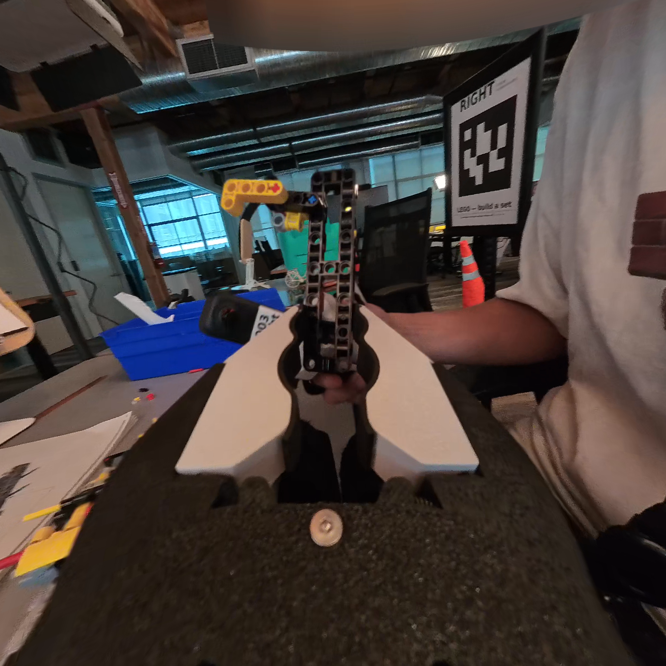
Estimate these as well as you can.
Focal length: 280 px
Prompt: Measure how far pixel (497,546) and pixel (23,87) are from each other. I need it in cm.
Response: 592.4cm

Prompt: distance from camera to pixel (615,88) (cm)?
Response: 17.6cm

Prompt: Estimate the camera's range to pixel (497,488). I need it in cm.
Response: 6.0cm

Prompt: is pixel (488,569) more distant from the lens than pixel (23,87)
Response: No

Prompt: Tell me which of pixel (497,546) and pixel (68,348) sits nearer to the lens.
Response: Pixel (497,546)

